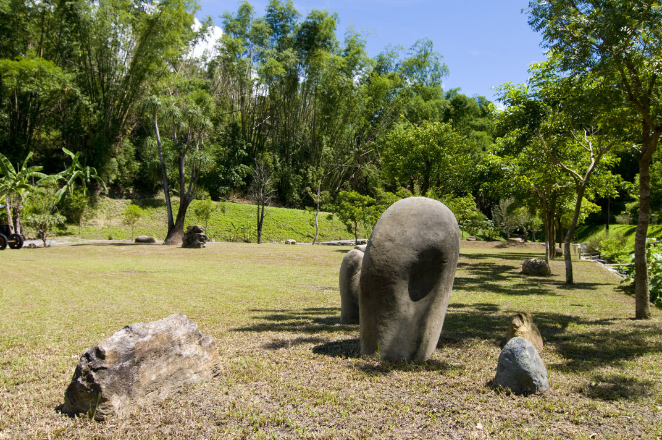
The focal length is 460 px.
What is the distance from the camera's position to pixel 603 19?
22.7ft

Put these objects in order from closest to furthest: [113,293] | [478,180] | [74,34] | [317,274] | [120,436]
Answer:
[120,436] → [113,293] → [317,274] → [478,180] → [74,34]

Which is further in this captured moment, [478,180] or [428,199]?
[478,180]

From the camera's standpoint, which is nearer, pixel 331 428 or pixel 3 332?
pixel 331 428

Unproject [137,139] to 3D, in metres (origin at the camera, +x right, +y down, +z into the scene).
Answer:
(-14.62, -6.04, 34.91)

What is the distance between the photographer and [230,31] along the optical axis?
1438 inches

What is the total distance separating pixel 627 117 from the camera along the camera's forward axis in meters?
8.79

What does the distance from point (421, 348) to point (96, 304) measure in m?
6.21

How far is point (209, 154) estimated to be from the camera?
27.2 metres

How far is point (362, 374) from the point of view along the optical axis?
446 centimetres

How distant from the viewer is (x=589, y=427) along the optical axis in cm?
339

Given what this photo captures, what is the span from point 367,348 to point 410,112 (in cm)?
3768

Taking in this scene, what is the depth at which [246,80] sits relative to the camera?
36.2m

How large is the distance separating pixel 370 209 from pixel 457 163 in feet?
17.4

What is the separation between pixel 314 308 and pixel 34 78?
23.6 meters

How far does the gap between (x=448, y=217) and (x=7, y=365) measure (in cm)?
480

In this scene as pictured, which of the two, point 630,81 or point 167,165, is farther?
point 167,165

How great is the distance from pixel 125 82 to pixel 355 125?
18480mm

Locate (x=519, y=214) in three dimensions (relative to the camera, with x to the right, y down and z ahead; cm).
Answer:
(1515, -47, 3725)

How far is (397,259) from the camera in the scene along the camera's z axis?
4750 millimetres

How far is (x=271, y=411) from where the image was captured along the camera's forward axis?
369 centimetres

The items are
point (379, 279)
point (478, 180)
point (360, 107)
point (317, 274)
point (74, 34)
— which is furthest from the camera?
point (360, 107)

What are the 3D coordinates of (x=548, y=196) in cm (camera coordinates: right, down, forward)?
(993, -106, 2108)
